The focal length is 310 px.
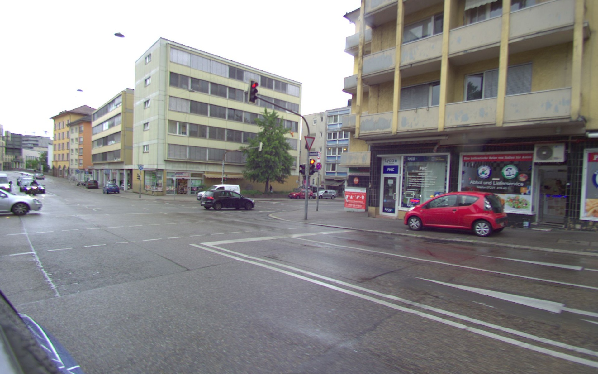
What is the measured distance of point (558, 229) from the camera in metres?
11.2

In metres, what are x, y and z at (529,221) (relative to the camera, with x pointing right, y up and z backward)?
(9.01, -1.30, -11.89)

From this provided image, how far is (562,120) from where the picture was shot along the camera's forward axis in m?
10.0

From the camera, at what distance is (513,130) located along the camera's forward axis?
39.0ft

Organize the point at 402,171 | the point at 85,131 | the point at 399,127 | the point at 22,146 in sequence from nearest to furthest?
the point at 399,127
the point at 402,171
the point at 22,146
the point at 85,131

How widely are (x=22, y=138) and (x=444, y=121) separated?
6981 centimetres

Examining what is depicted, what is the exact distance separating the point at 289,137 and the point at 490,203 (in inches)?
1743

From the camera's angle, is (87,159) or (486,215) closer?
(486,215)

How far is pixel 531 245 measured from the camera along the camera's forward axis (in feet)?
28.3

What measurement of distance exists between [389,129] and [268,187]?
32.1 m

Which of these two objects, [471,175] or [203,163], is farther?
[203,163]

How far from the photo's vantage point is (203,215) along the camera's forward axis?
61.1ft

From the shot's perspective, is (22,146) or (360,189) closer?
(360,189)

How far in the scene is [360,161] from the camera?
2313 centimetres

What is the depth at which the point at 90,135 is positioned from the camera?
7965cm

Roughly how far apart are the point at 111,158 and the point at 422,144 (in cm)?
5854

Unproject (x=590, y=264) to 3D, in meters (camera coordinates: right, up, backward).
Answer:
(10.08, -2.60, -10.60)

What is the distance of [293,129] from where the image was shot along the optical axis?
178 ft

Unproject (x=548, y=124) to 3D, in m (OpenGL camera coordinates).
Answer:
(8.87, 2.07, -10.83)

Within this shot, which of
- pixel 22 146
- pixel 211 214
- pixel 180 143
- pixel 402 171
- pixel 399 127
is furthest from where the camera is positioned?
pixel 22 146

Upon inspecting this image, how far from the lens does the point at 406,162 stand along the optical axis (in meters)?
15.6

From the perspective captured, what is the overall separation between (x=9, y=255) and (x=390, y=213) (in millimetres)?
14991

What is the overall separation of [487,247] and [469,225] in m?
0.99
